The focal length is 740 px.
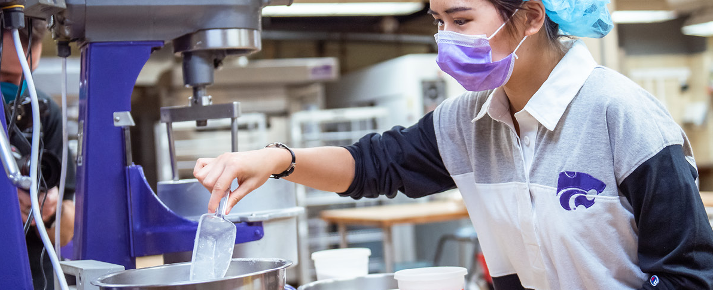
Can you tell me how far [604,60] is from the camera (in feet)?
11.4

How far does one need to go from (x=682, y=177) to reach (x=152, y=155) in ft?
24.2

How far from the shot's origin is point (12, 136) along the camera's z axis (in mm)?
1338

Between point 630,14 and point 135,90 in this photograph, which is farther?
point 630,14

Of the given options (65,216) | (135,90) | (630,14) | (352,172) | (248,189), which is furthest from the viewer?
(630,14)

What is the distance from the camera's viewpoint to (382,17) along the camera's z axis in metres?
9.30

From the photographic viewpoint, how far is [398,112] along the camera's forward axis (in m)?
7.13

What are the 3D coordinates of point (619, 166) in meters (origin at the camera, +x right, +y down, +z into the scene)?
(0.40, 0.03, 1.10)

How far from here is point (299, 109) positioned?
7015 millimetres

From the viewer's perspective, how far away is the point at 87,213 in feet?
4.04

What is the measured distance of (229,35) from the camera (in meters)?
1.26

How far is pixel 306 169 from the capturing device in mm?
1351

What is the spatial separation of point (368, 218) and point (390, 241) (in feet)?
0.62

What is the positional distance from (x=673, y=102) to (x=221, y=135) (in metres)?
6.40

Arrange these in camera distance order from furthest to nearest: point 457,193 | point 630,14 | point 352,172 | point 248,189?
point 630,14 → point 457,193 → point 352,172 → point 248,189

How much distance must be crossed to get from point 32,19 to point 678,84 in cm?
981

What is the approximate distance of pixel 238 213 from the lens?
126cm

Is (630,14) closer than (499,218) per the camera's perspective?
No

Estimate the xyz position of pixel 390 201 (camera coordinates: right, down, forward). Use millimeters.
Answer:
(314, 507, 6681)

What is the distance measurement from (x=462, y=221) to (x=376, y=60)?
4.56 metres

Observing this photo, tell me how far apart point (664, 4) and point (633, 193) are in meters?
8.02

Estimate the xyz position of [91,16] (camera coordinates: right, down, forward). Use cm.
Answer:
(-43, -21, 120)

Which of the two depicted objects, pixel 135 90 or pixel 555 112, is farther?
pixel 135 90
